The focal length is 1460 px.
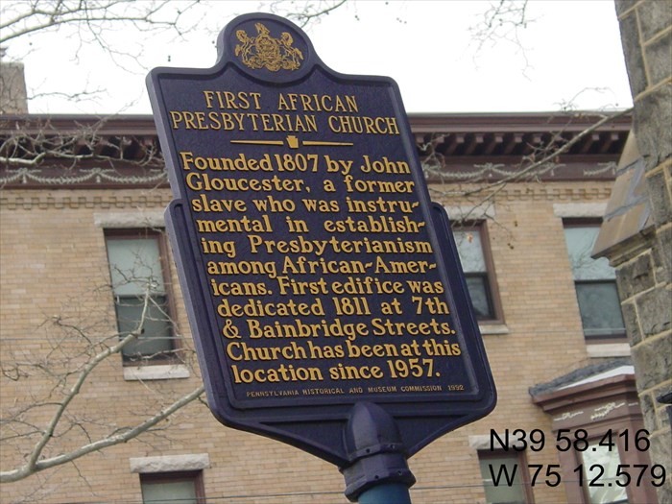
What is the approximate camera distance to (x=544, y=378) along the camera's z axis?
25766 millimetres

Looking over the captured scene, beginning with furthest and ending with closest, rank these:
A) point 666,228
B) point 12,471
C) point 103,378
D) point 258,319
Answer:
point 103,378, point 12,471, point 666,228, point 258,319

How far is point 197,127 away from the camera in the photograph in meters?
7.44

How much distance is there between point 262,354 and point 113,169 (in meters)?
16.5

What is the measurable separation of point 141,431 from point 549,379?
9703mm

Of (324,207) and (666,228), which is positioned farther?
(666,228)

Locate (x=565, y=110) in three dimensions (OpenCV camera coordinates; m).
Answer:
(2.90, -1.78, 18.47)

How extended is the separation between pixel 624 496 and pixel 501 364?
306 cm

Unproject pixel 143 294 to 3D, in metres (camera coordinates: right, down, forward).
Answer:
(-3.10, 0.68, 23.56)

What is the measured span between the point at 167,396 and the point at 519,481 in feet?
21.7

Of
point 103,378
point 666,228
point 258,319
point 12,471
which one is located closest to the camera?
point 258,319

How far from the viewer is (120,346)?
60.7 ft

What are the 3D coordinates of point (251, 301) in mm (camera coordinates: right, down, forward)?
(-407, 239, 7016)

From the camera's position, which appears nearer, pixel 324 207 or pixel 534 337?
pixel 324 207

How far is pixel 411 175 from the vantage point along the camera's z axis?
309 inches

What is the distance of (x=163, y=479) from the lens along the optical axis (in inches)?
909

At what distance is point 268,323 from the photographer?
22.9 ft

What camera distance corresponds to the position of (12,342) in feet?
73.7

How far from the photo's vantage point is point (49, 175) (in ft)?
78.5

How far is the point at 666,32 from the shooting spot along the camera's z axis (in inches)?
423

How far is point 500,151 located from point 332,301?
20.6 metres

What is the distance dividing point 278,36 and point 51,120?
53.0ft

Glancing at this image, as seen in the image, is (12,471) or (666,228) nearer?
(666,228)
